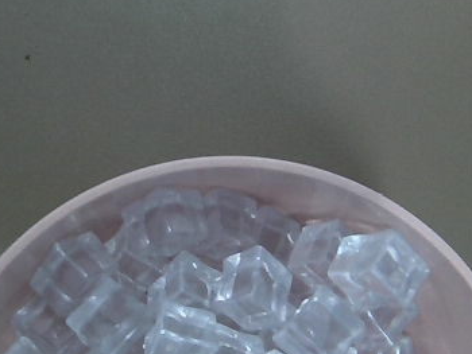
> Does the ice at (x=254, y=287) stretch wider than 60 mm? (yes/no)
no
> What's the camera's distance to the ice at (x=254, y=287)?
23.8 cm
